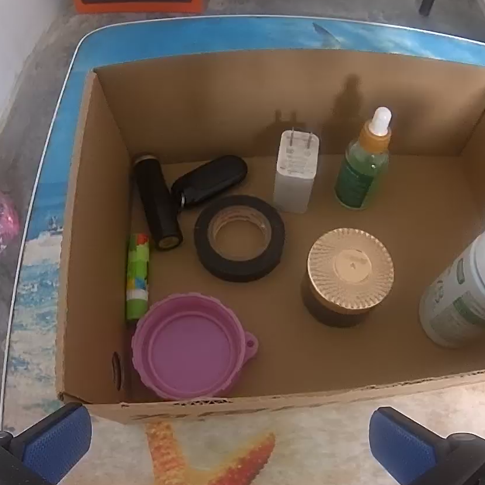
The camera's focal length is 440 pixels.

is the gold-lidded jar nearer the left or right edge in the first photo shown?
Right

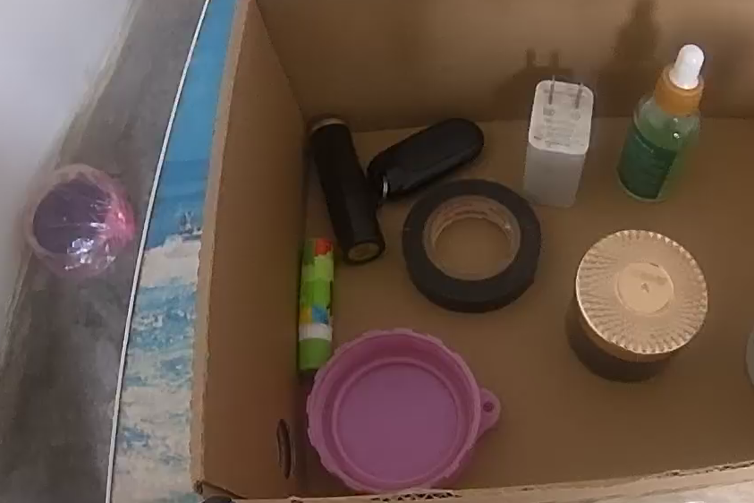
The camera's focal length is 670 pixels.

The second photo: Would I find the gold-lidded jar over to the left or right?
Right

